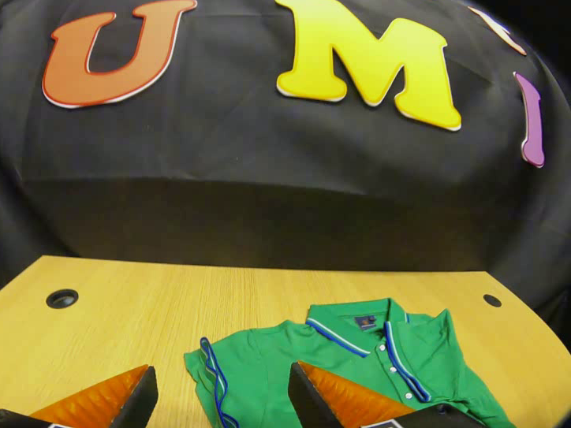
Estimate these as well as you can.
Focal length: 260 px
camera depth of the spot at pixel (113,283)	12.6in
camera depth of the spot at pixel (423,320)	13.4in
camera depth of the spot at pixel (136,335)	9.2in
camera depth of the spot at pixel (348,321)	13.0in
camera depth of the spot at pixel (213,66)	11.6in
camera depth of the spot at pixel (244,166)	14.1in
